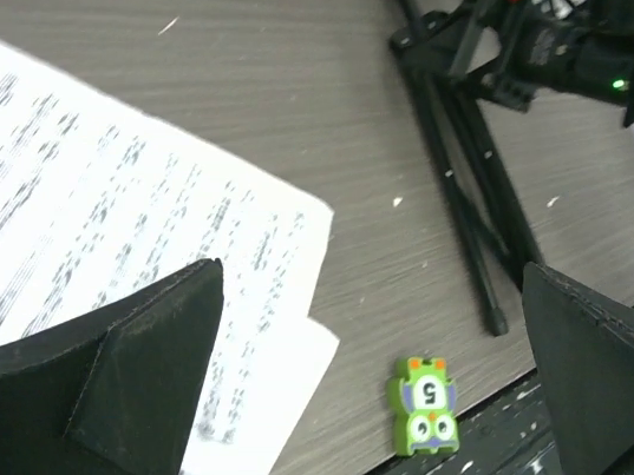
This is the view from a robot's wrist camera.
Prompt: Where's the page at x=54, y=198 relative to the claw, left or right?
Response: left

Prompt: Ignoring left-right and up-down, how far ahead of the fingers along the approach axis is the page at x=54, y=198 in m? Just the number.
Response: 0.125

